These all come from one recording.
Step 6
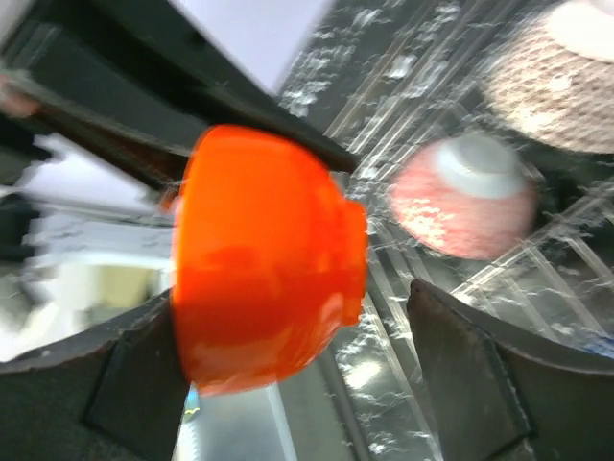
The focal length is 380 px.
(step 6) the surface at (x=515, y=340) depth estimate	8.2 centimeters
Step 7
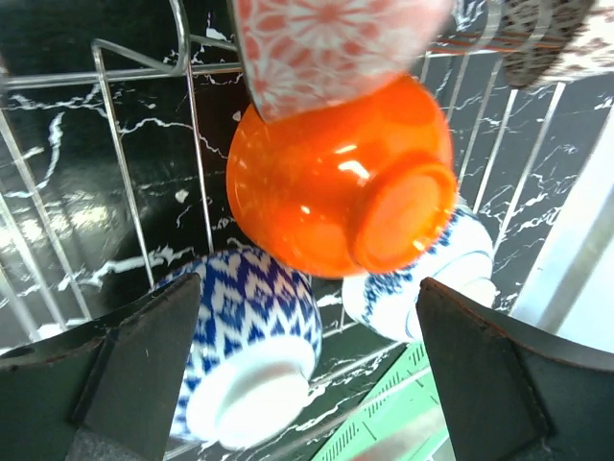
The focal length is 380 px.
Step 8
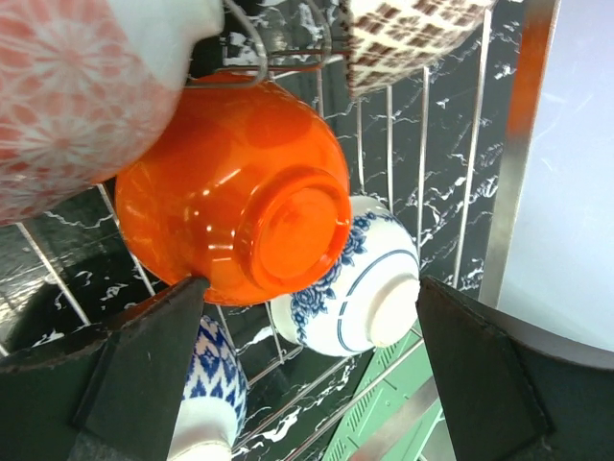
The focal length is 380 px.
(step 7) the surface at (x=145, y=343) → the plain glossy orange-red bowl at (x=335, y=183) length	8.1 centimeters
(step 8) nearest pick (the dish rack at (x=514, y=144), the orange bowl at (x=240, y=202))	the orange bowl
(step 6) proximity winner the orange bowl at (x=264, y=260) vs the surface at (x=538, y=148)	the orange bowl at (x=264, y=260)
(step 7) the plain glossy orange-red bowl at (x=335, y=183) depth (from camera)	13.8 centimeters
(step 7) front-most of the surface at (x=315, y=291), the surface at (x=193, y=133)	the surface at (x=193, y=133)
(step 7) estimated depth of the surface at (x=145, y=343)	10.0 centimeters
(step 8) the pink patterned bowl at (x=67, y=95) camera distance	6.3 centimeters
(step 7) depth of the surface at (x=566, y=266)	48.1 centimeters
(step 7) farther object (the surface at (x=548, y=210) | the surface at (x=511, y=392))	the surface at (x=548, y=210)
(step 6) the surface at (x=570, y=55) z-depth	21.6 centimeters
